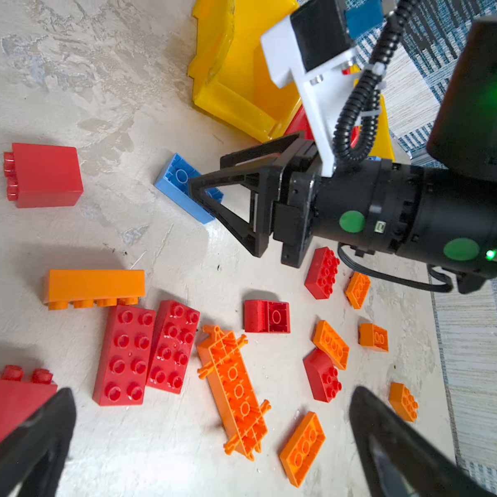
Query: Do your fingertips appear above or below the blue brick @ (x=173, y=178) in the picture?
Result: Below.
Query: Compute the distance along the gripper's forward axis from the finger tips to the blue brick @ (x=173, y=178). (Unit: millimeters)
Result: Around 200 mm.
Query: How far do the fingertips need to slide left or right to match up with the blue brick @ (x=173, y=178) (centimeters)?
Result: Left: 3.8 cm.
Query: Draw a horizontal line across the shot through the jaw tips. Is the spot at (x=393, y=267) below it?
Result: No.
